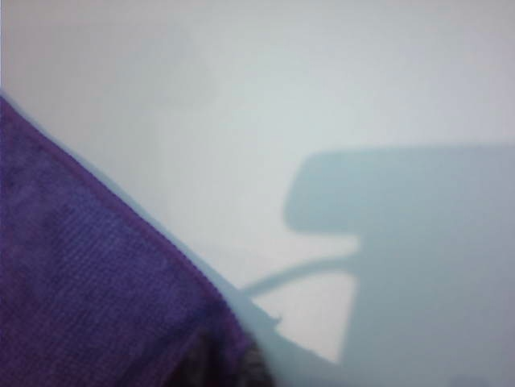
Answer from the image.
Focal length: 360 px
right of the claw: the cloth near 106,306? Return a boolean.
false
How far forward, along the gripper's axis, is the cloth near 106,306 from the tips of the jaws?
Still 0.012 m.
